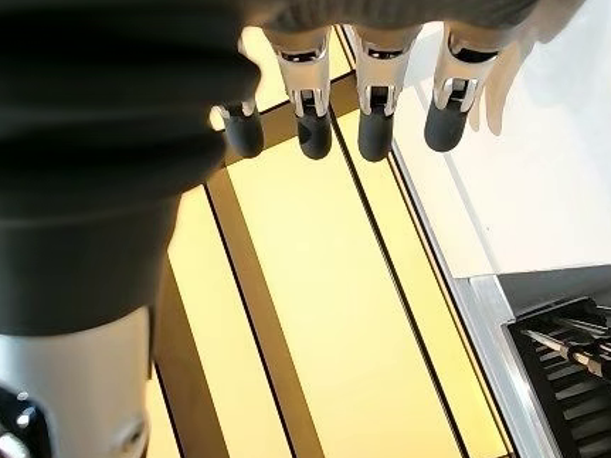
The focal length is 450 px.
- Would you say point [167, 204] lies more than 130 millimeters from where the camera is? Return a boolean.
- false
- Tell me the distance from the camera to point [71, 414].
- Roughly 66 millimeters from the viewpoint.
- what depth is point [43, 440] at
- Depth: 66 millimeters.
- Camera-wise, point [308, 78] or point [34, 200], which is closer?
- It looks like point [34, 200] is nearer.
